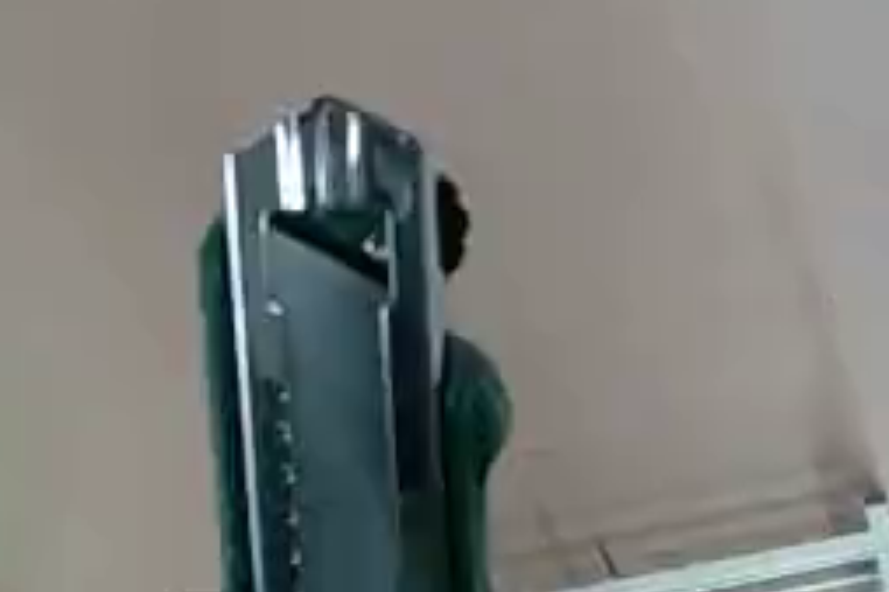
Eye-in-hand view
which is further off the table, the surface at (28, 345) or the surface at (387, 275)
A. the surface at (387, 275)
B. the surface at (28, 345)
A
